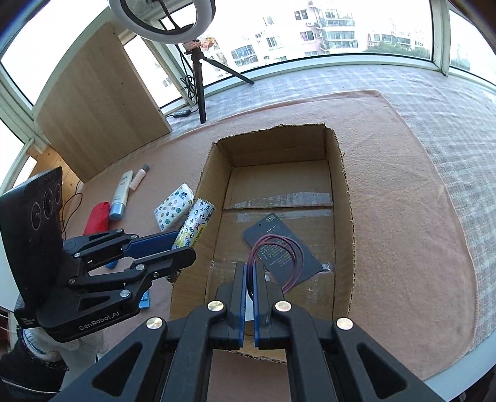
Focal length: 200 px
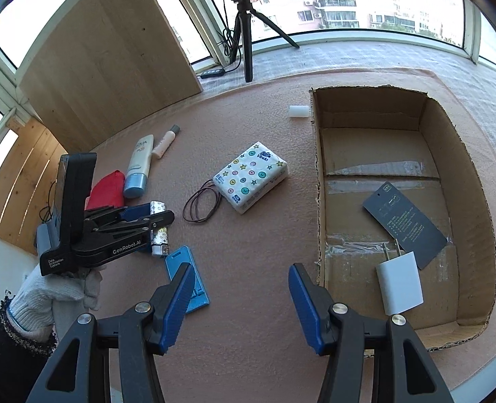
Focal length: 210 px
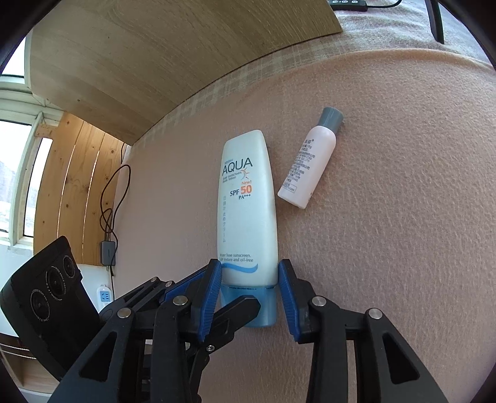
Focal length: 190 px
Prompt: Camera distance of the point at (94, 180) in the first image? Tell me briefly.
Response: Approximately 61.4 centimetres.

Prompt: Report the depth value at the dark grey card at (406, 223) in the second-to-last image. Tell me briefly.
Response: I'd estimate 16.7 centimetres.

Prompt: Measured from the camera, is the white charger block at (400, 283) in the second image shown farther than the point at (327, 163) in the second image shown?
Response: no

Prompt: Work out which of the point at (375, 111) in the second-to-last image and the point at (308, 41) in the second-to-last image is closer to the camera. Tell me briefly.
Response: the point at (375, 111) in the second-to-last image

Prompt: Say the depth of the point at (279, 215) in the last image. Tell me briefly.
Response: Roughly 13.9 centimetres.

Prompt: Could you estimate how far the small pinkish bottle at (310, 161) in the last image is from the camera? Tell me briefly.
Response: 10.9 centimetres or so.

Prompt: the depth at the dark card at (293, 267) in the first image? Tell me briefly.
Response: Looks like 20.4 centimetres.

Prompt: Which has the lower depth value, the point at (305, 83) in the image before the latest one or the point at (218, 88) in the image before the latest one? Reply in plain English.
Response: The point at (305, 83) in the image before the latest one, I think.

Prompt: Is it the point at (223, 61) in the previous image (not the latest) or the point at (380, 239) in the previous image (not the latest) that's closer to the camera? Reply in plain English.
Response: Closer: the point at (380, 239) in the previous image (not the latest)

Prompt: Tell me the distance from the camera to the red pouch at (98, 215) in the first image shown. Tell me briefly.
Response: 36.7 centimetres or so.

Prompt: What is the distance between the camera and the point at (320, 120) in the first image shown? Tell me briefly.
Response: The depth is 32.9 centimetres.

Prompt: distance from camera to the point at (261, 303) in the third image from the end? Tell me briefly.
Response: Depth: 7.9 centimetres.

